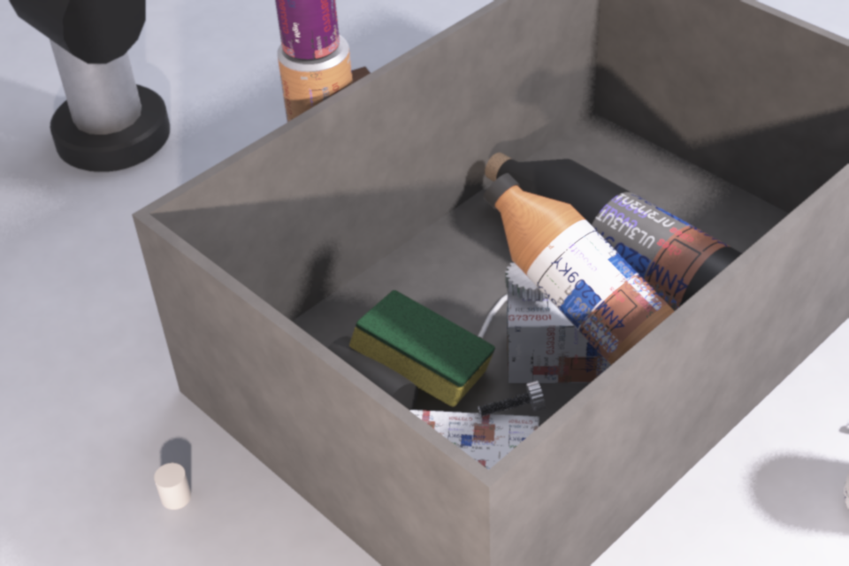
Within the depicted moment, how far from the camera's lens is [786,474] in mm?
1085

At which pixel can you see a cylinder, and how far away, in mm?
[172, 485], 1067 mm

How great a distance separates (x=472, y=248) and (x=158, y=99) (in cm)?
43.0

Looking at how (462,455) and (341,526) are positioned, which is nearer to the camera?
(462,455)

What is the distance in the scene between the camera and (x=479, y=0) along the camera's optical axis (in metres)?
1.653

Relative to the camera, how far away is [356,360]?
3.739 ft

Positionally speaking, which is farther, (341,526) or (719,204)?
(719,204)

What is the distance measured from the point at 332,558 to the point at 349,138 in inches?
15.06

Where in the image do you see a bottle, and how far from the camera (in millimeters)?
(577, 270), 1024 millimeters

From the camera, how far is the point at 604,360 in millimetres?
1144

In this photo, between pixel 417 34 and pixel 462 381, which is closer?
pixel 462 381

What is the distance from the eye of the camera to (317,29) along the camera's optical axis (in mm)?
1112

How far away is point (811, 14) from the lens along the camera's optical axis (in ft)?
5.232

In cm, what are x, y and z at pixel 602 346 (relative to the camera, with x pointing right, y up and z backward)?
(14.5, -5.1, -102.7)

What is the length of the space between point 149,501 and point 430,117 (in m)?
0.453

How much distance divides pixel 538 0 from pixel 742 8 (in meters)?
0.201

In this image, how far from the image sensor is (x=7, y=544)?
1069 mm

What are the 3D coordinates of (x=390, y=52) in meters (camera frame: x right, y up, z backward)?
(-0.042, 0.287, -1.575)

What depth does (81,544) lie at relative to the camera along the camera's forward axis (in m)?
1.065
